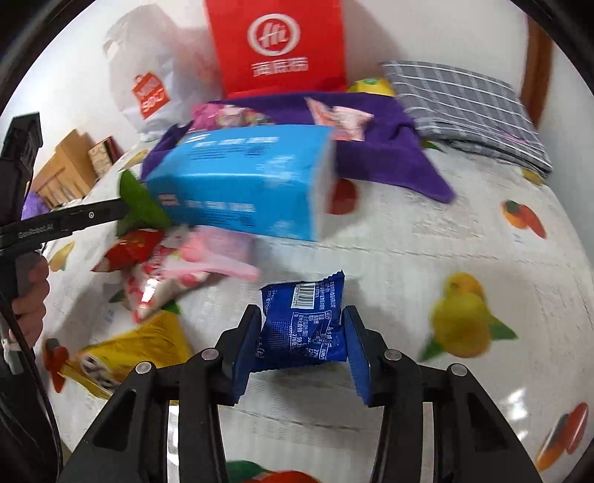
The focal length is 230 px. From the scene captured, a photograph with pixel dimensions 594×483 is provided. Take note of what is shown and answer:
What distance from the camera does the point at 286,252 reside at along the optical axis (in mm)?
169

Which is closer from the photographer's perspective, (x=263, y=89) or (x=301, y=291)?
(x=301, y=291)

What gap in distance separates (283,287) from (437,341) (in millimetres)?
101

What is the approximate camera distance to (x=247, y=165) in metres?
0.144

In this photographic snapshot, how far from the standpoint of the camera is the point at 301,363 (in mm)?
100

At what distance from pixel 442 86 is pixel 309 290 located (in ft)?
1.464

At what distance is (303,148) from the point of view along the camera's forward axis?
14.8cm

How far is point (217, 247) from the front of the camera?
0.428ft

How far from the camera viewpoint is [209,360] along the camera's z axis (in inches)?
2.71

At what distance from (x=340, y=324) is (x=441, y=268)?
9.6 centimetres

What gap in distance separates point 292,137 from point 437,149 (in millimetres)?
213

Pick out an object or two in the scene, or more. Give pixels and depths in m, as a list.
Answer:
- fruit-print tablecloth (426, 231): 0.169 m
- blue tissue pack (245, 186): 0.146 m
- blue snack packet (302, 323): 0.106 m

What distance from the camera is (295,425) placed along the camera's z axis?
0.320 feet

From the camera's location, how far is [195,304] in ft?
0.489

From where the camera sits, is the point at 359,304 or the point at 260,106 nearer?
the point at 359,304

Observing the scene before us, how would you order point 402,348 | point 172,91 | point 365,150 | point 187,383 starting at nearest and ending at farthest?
point 187,383 < point 402,348 < point 365,150 < point 172,91

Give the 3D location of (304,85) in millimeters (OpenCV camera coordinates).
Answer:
(5, -291, 322)

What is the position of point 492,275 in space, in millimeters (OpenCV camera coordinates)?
(153, 18, 135)
